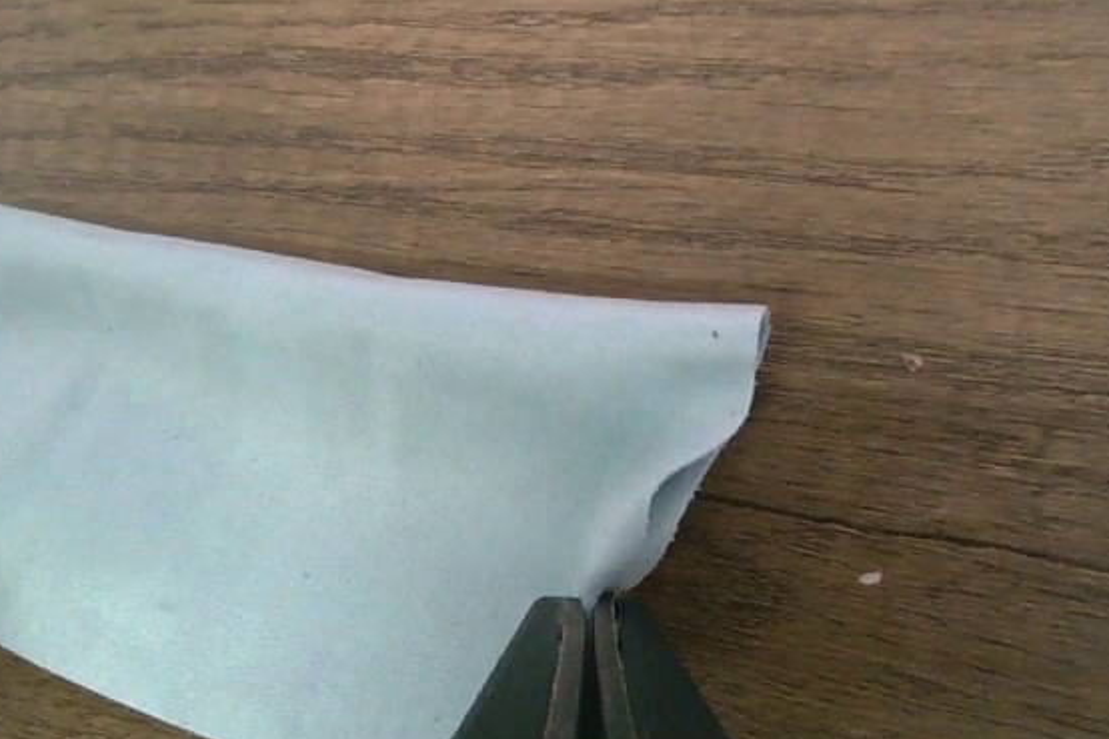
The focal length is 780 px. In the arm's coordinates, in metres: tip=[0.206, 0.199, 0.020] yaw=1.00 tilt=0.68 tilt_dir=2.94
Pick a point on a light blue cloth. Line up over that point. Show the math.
Light blue cloth: pixel (261, 493)
Where the gripper would land: (587, 644)
Gap right in the image ≈ -0.053 m
Gap up in the image ≈ 0.018 m
Image right, in the arm's axes = (cos(yaw), sin(yaw)) = (cos(1.00), sin(1.00)) = (0.540, 0.841)
Image up, in the arm's axes = (-sin(yaw), cos(yaw)) = (-0.841, 0.540)
Move = gap right * image right + gap up * image up = -0.053 * (0.540, 0.841) + 0.018 * (-0.841, 0.540) = (-0.044, -0.035) m
Goal = tip + move = (0.206, 0.199) + (-0.044, -0.035) = (0.162, 0.164) m
Length of the move = sqrt((-0.044)^2 + (-0.035)^2) = 0.056 m
Lined up before moving (within 0.02 m)? 0.056 >= 0.02, so no
